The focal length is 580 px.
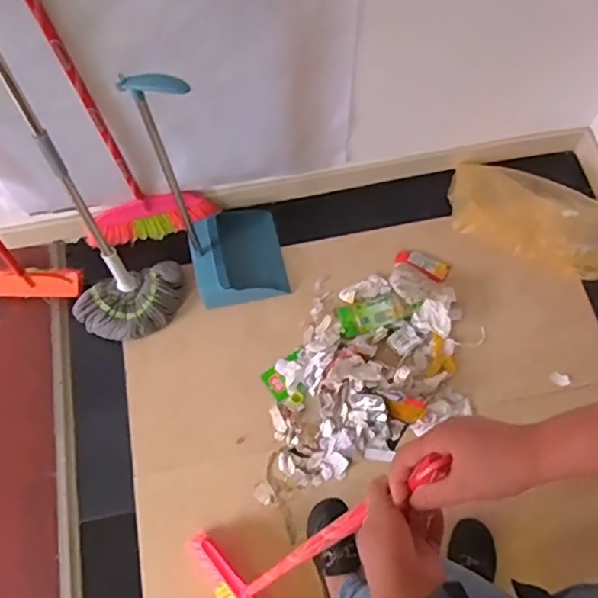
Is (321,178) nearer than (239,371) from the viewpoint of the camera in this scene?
No

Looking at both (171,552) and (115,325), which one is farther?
(115,325)

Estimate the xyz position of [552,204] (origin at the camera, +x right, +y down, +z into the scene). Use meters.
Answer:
(0.650, -0.241, 1.489)

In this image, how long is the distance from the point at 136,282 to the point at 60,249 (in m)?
0.284

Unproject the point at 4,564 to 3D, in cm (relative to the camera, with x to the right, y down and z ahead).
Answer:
(-64.8, 58.2, 127.6)

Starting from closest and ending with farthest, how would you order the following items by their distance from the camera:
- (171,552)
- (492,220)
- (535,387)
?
(171,552), (535,387), (492,220)

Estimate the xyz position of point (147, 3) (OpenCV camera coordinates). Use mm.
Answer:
(-278, -543, 1067)

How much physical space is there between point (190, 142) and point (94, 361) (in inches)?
22.94

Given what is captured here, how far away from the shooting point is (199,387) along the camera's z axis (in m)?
1.425

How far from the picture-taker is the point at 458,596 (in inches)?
16.29

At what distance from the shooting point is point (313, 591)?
126.5 cm

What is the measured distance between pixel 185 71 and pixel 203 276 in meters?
0.495

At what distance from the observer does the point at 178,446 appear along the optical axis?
1.366 metres

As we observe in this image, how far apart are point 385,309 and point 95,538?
84.3cm

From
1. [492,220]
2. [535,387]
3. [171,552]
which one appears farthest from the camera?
[492,220]

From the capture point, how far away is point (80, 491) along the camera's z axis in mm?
1298

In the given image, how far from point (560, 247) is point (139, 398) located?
3.654 ft

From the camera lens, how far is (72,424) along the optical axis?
136.8 centimetres

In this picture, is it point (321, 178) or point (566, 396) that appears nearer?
point (566, 396)

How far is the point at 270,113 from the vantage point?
4.538 ft

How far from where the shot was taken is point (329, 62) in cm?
129.8

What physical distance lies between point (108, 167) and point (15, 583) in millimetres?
941

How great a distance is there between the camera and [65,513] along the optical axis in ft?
4.249
